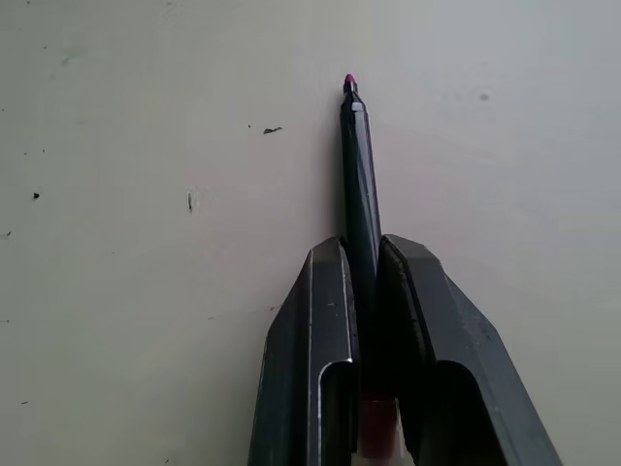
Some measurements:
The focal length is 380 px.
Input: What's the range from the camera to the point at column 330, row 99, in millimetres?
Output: 126 millimetres
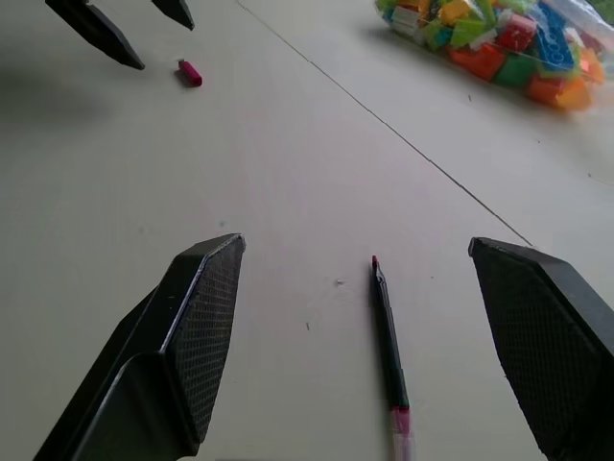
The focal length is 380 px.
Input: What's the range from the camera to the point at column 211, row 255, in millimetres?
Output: 74 millimetres
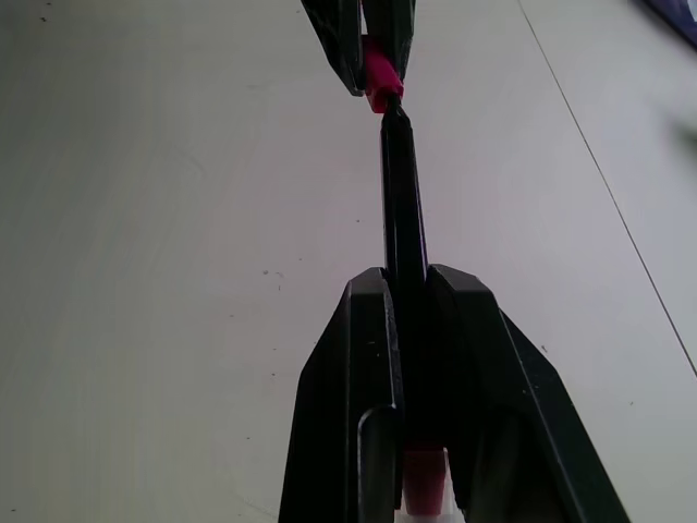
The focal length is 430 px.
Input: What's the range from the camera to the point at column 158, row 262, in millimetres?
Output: 197 millimetres
